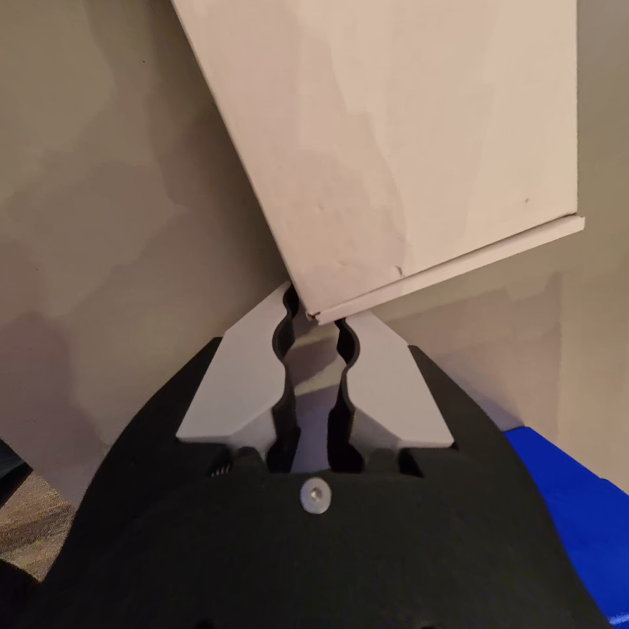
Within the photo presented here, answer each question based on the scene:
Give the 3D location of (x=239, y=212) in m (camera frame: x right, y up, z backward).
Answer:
(-0.039, 0.053, -0.137)

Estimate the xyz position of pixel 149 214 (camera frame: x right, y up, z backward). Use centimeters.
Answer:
(-8.4, 5.1, -13.4)

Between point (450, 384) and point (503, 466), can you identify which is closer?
point (503, 466)

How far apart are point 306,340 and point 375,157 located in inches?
4.26

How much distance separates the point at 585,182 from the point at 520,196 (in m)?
0.10

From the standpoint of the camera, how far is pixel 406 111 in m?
0.08

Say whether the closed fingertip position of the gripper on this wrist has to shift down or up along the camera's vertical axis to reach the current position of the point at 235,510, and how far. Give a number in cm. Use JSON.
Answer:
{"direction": "down", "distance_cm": 5.0}

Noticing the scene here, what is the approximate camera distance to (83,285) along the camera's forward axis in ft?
0.47

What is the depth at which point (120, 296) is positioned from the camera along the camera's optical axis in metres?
0.15

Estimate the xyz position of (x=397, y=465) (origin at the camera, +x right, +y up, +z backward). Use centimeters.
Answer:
(2.0, -3.6, -6.3)

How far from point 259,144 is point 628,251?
0.23 m

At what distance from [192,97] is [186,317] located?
107mm

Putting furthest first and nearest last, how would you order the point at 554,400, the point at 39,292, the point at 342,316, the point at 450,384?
the point at 554,400, the point at 39,292, the point at 342,316, the point at 450,384

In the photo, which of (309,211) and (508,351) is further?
(508,351)

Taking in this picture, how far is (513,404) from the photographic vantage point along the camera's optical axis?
0.20 meters

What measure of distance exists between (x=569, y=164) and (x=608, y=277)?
5.34 inches

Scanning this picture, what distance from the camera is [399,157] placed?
86mm

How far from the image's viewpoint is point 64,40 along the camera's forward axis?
109 mm

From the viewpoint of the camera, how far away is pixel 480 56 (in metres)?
0.08

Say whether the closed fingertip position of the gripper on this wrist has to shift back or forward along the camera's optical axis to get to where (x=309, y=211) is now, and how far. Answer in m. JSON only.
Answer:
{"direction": "back", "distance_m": 0.062}

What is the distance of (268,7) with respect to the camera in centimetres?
7.1

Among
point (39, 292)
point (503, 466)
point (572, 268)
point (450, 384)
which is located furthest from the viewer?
point (572, 268)

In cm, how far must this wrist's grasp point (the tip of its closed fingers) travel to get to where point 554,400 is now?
20.6

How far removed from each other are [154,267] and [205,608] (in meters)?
0.14

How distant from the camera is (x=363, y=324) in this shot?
0.10 metres

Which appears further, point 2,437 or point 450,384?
point 2,437

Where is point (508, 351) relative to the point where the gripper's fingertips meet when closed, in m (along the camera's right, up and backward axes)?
(0.134, -0.041, -0.031)
